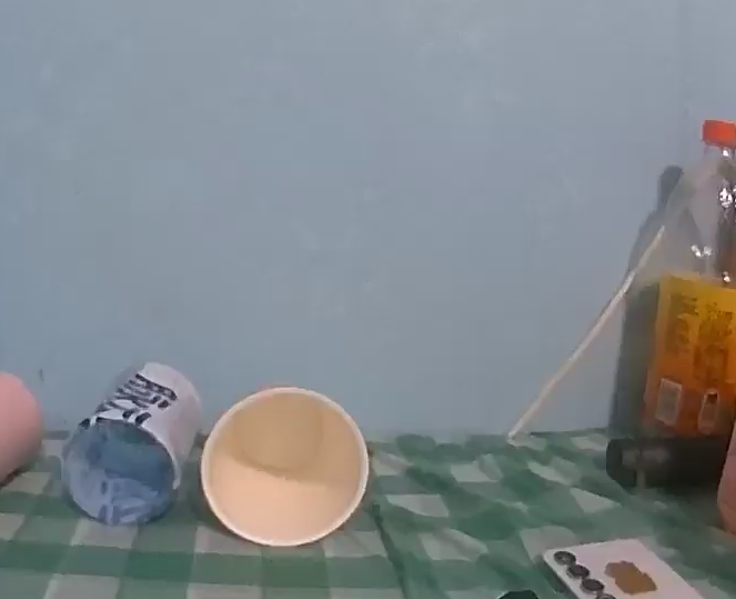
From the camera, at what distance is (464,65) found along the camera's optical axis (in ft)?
1.65

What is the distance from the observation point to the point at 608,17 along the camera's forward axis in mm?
518

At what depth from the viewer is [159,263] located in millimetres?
483

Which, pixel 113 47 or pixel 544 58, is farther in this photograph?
pixel 544 58

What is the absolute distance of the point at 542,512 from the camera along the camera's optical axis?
0.41m

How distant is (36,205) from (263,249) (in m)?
0.17

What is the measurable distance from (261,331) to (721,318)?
35.3cm

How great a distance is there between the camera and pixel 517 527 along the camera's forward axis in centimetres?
38.6

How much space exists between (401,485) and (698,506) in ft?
0.70

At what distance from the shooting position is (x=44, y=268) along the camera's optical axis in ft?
1.53

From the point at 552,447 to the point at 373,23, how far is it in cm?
34.5

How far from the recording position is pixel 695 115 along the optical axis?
54.6 cm

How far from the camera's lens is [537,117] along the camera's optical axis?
0.52 m

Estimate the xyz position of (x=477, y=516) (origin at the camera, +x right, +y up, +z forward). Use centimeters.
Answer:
(7.0, -12.9, 40.1)

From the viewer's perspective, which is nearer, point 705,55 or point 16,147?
point 16,147

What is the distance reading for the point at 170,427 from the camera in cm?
36.8

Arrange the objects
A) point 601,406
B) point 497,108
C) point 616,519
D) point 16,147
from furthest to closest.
point 601,406, point 497,108, point 16,147, point 616,519

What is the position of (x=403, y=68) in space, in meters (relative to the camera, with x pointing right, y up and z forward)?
(0.031, 0.173, 0.494)

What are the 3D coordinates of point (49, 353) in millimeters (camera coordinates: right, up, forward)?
(-238, -36, 476)

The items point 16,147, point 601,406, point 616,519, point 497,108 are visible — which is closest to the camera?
point 616,519

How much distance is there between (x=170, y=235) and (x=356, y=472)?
228 mm

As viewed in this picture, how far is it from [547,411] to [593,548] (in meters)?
0.21
